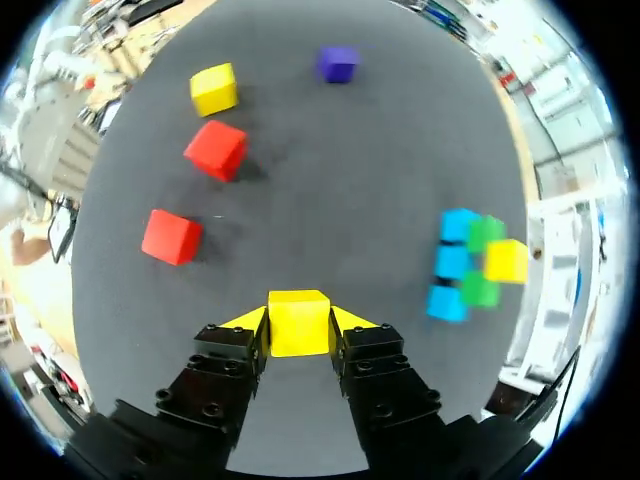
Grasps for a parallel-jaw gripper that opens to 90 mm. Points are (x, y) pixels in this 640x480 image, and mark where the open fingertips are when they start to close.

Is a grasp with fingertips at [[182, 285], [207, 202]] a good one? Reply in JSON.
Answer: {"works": true}

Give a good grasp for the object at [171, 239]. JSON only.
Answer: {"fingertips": [[150, 212], [210, 268]]}

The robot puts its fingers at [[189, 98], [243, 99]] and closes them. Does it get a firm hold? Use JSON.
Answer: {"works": true}

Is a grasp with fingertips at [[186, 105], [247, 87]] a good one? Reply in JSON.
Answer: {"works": true}

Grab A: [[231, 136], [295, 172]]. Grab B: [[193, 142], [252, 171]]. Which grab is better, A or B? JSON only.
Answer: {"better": "B", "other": "finger_hits_object"}

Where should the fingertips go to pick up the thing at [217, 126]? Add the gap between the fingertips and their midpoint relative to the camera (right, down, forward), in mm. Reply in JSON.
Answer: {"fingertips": [[186, 143], [260, 172]], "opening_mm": 71, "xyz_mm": [-66, -59, 146]}

